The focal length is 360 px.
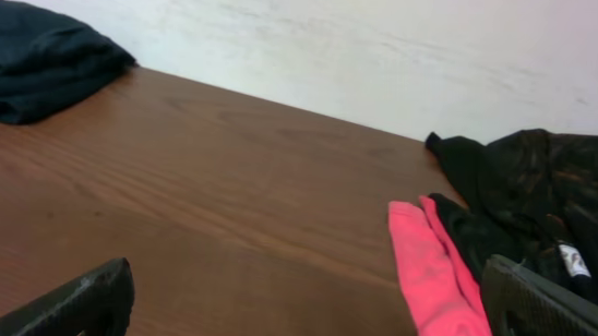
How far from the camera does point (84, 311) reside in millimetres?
78

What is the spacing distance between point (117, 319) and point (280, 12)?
545mm

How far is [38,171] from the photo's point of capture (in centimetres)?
36.9

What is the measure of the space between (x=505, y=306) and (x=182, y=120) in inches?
19.51

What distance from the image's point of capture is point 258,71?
2.008ft

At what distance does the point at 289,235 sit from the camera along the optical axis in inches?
14.12

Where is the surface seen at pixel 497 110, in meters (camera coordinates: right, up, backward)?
(0.310, 0.090, -0.544)

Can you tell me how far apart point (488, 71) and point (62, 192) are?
0.570 m

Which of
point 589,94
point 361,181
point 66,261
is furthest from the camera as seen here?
point 589,94

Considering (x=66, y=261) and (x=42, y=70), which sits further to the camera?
(x=42, y=70)

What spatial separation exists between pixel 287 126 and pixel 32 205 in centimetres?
34.2

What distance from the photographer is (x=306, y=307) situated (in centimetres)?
29.1

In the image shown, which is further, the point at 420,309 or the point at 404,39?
the point at 404,39

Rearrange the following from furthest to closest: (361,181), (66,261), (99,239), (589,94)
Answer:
(589,94) → (361,181) → (99,239) → (66,261)

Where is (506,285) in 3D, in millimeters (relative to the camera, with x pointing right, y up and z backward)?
(49, -27, -82)

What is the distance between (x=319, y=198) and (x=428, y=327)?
7.17 inches

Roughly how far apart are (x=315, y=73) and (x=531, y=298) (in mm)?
548

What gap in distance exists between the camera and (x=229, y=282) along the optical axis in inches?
11.76

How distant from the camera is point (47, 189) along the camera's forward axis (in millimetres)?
350

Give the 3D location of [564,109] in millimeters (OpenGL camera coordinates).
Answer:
(399, 88, -518)

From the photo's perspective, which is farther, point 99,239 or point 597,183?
point 597,183

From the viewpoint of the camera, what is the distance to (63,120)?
1.507 ft

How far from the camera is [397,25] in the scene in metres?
0.522
